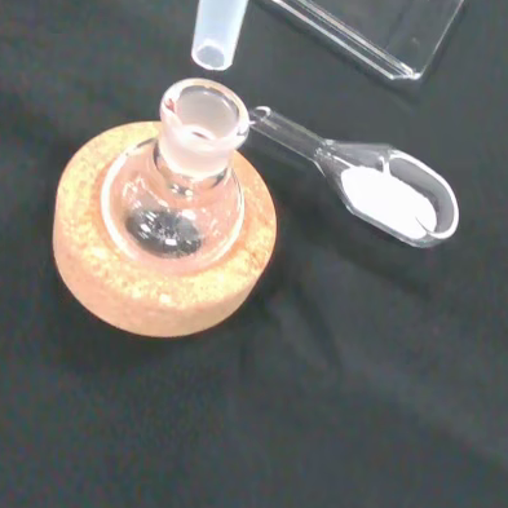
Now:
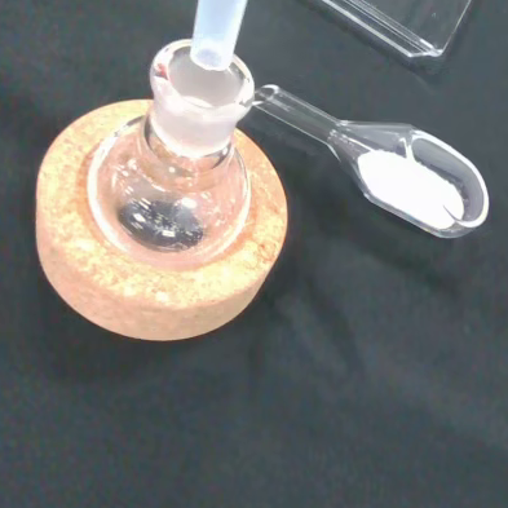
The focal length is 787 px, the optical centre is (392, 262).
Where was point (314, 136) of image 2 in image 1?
[302, 153]
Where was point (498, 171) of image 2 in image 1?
[469, 185]
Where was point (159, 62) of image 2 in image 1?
[169, 98]
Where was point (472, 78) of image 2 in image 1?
[448, 99]
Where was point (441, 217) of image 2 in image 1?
[415, 229]
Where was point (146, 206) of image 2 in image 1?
[152, 218]
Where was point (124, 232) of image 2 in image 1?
[132, 240]
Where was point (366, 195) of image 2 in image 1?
[348, 207]
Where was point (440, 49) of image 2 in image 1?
[418, 73]
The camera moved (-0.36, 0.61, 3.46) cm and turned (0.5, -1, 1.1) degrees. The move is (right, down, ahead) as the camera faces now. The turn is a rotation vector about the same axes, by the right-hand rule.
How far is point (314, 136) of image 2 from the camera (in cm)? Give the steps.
Match in image 1: (302, 153)
Lens distortion: small
Corrected for the turn = (302, 153) rotated by (-0.5, 1, -1.1) degrees = (314, 162)
Parallax in y = 162 − 136 = 26 px
Pixels from centre = 162 − 262 = -100 px
Depth = (focal length × move down − pixels from centre × move ahead) ÷ parallax = (787 × 0.61 − (-100) × 3.46) ÷ 26 = (480.07 − (-346)) ÷ 26 = 826.07 ÷ 26 = 31.8 cm
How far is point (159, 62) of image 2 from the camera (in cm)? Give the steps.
Match in image 1: (169, 98)
Lens distortion: small
Corrected for the turn = (169, 98) rotated by (-0.5, 1, -1.1) degrees = (181, 110)
Parallax in y = 110 − 62 = 48 px
Pixels from centre = 110 − 262 = -152 px
Depth = (focal length × move down − pixels from centre × move ahead) ÷ parallax = (787 × 0.61 − (-152) × 3.46) ÷ 48 = (480.07 − (-525.92)) ÷ 48 = 1005.99 ÷ 48 = 21.0 cm
